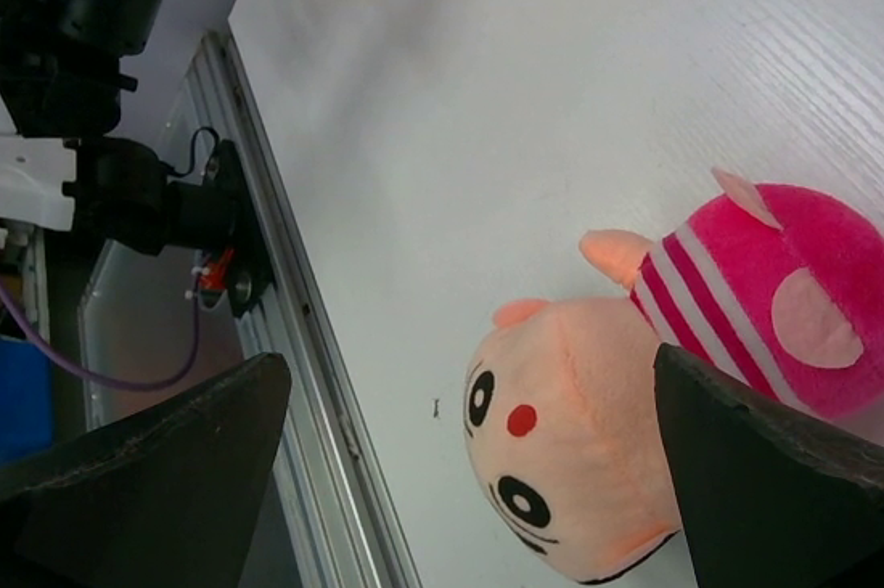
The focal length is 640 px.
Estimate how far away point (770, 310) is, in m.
0.191
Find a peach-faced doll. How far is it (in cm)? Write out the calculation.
Pixel: (577, 439)
Opposite edges: (482, 489), (869, 223)
Span in pixels = √((869 - 482)² + (489 - 223)²) = 470 px
Actual span ≈ 16.1 cm
Distance = focal length · actual span / span in pixels = 640 · 16.1 / 470 = 21.9 cm
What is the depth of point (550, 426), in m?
0.214
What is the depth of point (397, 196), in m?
0.452
